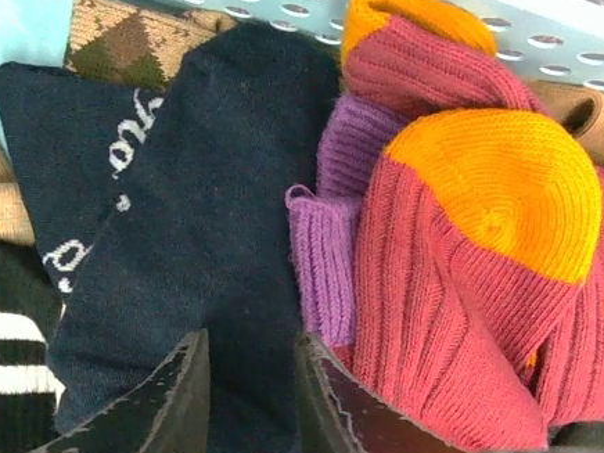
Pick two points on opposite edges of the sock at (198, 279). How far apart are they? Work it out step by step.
Real size ≈ 5.7 cm
Edge pixels: (83, 269), (295, 289)
Size in pixels = √((295 − 83)² + (289 − 269)²) = 213 px
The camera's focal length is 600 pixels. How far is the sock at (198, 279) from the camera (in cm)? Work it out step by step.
Distance = focal length × real size / size in pixels = 600 × 5.7 / 213 = 16.1 cm
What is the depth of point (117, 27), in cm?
18.1
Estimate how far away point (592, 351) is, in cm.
18.3
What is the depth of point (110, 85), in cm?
17.9
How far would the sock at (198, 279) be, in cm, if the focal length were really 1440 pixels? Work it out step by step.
Distance = focal length × real size / size in pixels = 1440 × 5.7 / 213 = 38.5 cm
